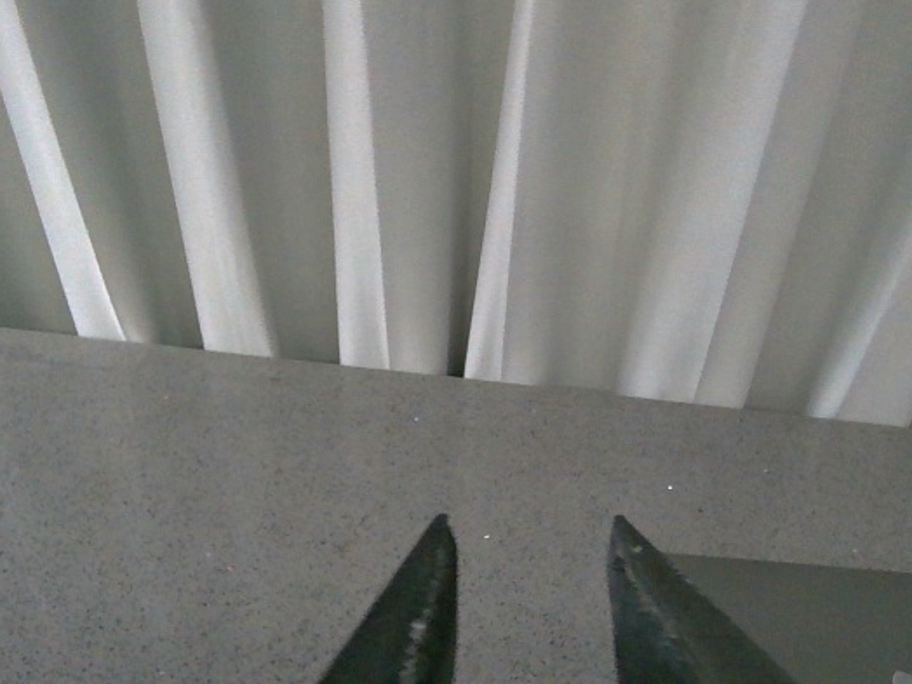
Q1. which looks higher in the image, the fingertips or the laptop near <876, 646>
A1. The fingertips are higher in the image.

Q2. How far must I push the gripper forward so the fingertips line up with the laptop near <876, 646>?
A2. About 21.8 cm.

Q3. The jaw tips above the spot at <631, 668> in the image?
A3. Yes.

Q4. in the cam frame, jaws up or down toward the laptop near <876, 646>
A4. Move the hand down.

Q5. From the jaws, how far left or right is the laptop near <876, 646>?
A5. It's 25.6 cm to the right.

